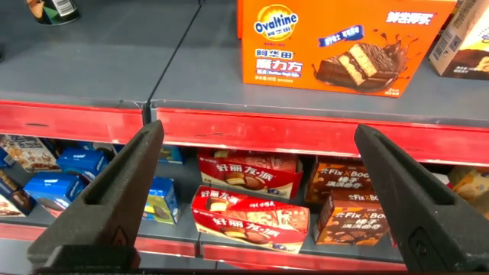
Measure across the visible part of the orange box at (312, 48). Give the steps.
Physical span ≈ 16.9 cm
Edges: (241, 48), (428, 48)
Apparent span = 428 - 241 = 187 px
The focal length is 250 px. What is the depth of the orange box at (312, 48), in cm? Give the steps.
Distance from the camera = focal length × physical span / apparent span = 250 × 16.9 / 187 = 22.6 cm
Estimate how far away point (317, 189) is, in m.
0.566
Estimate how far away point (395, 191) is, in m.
0.089
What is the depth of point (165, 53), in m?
0.336
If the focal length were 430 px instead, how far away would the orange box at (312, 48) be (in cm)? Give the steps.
Distance from the camera = focal length × physical span / apparent span = 430 × 16.9 / 187 = 38.9 cm
